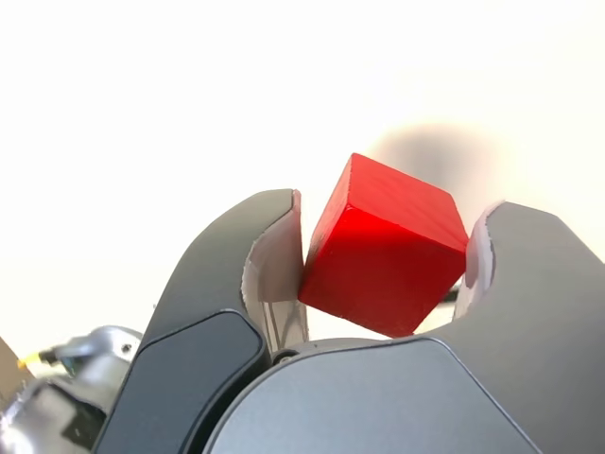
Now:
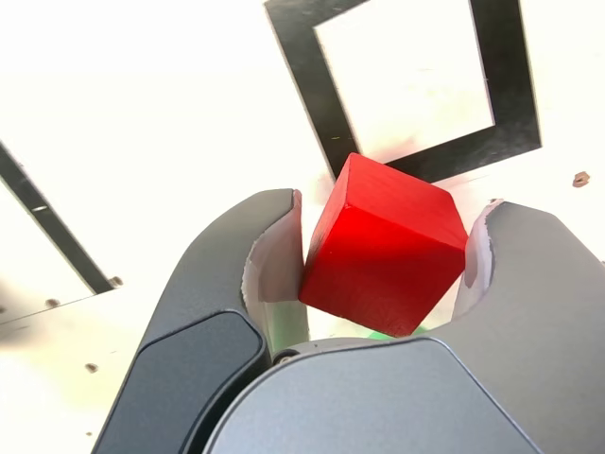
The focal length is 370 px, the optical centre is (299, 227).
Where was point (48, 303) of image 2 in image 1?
hidden
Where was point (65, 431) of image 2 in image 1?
out of view
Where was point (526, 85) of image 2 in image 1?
hidden
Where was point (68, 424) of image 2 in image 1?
out of view
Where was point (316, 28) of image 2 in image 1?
hidden
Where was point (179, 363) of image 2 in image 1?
on the gripper
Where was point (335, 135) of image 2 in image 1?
hidden
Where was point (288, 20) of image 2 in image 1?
hidden
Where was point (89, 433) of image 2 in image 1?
out of view
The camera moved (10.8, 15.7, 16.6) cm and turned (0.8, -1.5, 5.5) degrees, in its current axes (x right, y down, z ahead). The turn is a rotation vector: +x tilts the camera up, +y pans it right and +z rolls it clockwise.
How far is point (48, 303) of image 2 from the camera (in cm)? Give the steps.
In image 1: hidden, so can't triangulate
Depth: about 27.1 cm
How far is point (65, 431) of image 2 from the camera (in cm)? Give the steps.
In image 1: out of view, so can't triangulate
Depth: about 35.4 cm
